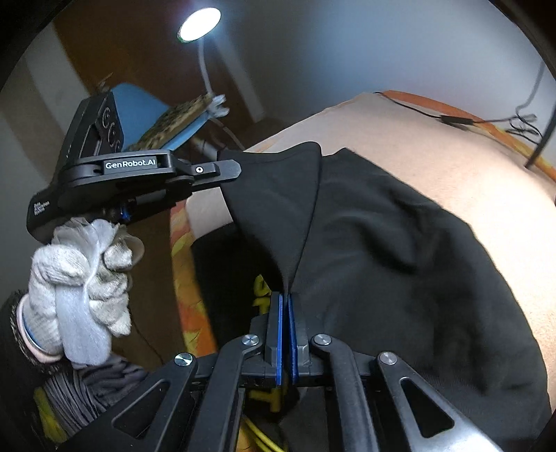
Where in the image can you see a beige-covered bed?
(468, 167)

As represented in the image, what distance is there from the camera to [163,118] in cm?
64.8

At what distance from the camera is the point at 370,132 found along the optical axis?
29.5 centimetres

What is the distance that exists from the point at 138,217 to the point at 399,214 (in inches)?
9.93

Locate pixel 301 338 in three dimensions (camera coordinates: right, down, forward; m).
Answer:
(0.008, 0.039, 0.079)

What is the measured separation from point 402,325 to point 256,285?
0.13 metres

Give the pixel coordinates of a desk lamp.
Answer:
(199, 22)

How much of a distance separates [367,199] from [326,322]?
0.12m

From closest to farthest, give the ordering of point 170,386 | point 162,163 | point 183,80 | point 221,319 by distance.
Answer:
point 170,386, point 162,163, point 221,319, point 183,80

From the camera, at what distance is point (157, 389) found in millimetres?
49

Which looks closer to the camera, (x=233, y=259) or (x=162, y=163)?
(x=162, y=163)

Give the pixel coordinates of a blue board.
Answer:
(152, 118)

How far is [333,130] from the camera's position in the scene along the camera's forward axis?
0.33 metres

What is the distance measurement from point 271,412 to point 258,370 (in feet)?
0.34

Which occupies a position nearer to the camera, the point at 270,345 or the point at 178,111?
the point at 270,345

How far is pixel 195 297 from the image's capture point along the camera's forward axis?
226 millimetres

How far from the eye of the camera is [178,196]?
18.0 centimetres

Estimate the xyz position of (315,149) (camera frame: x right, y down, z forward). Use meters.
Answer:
(0.036, -0.094, 0.204)

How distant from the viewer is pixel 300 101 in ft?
2.93

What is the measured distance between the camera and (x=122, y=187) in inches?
4.50
